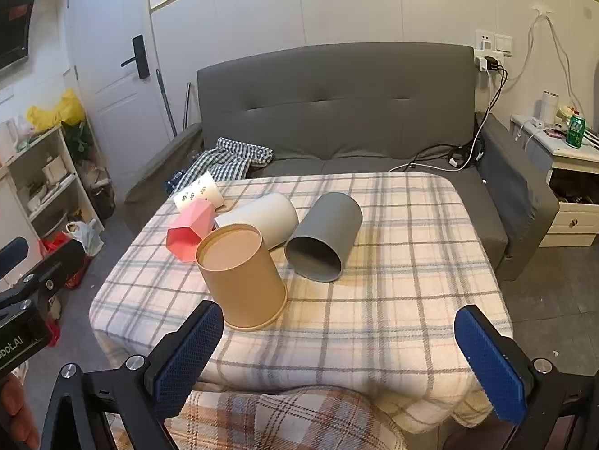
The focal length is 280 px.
(1) To look directly at the green can @ x=571, y=137, should a person sharing the camera's viewpoint turn right or left?
Solution: right
(2) Using a heat-style depth colormap where near is light and far is dark, would the tan cup @ x=233, y=259 or the white nightstand @ x=571, y=178 be the darker patch? Answer the tan cup @ x=233, y=259 or the white nightstand @ x=571, y=178.
Solution: the white nightstand
(3) If you index the photo as a matrix with rows counted from the top, does the white nightstand @ x=571, y=178 sit in an earlier row than the tan cup @ x=233, y=259?
Solution: yes
(4) If the two were slid sideways, each keeping its distance from the camera, until they overlapped in the picture, which of the green can @ x=571, y=137 or the tan cup @ x=233, y=259 would be on top?
Solution: the tan cup
(5) Which direction word would mislead someone about where the tan cup @ x=233, y=259 is relative to the green can @ x=571, y=137, right or left?
Solution: right
(6) Of the dark grey cup @ x=326, y=231 and the white nightstand @ x=571, y=178, is the dark grey cup @ x=326, y=231 the one that isn't nearer the camera?
Solution: no
